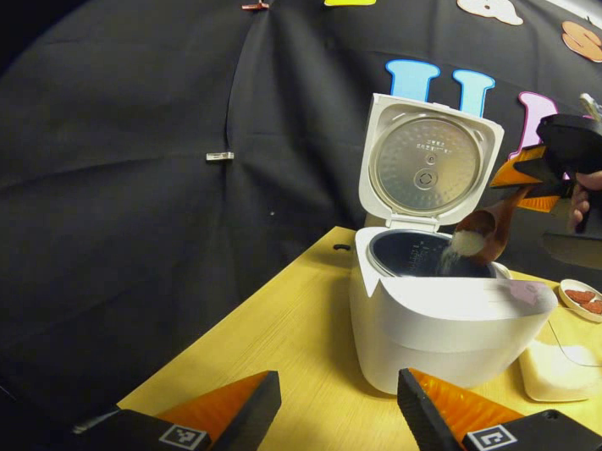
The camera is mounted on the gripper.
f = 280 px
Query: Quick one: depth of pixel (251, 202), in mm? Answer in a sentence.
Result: The camera sees pixel (251, 202) at a depth of 932 mm.
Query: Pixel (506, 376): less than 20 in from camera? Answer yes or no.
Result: Yes.
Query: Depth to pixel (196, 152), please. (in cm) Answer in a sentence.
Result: The distance from the camera to pixel (196, 152) is 76.3 cm.
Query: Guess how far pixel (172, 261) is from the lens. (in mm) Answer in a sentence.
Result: From the viewpoint of this photo, pixel (172, 261) is 778 mm away.
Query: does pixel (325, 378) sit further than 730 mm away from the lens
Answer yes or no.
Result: No.
